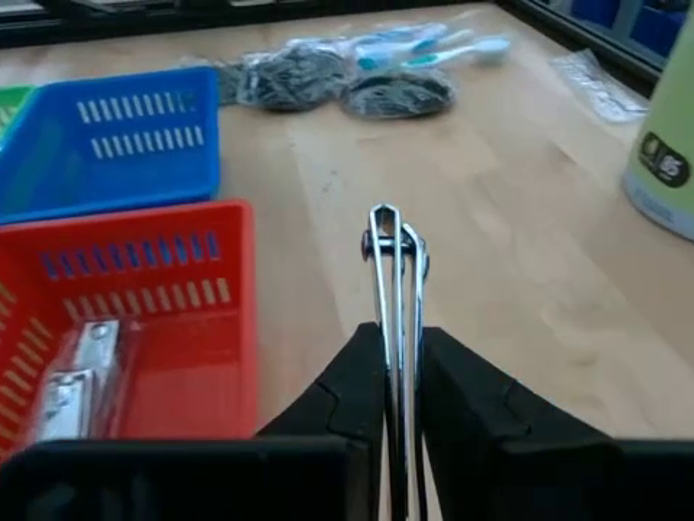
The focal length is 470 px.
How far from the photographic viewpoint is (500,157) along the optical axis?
323 millimetres

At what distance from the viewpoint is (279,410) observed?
0.193 m

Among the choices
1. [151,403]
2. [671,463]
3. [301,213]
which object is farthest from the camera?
[301,213]

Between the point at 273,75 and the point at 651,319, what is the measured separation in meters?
0.321

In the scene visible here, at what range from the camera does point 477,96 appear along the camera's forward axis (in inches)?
15.46

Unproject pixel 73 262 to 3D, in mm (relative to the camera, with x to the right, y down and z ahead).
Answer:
(-117, 1, 201)

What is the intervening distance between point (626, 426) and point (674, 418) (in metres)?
0.020

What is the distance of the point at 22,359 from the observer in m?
0.192

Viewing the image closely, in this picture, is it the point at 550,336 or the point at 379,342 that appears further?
the point at 550,336

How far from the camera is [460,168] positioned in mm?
315

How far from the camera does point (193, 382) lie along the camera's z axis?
200 mm

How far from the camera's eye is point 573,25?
0.463 metres

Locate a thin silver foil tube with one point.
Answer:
(392, 268)

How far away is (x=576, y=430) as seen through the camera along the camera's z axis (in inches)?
2.37

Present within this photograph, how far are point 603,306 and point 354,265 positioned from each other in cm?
12.4

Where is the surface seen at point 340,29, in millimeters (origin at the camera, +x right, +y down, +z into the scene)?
(-7, -256, 523)

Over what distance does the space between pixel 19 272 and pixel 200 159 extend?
0.504ft

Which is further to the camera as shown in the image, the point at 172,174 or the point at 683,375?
the point at 172,174
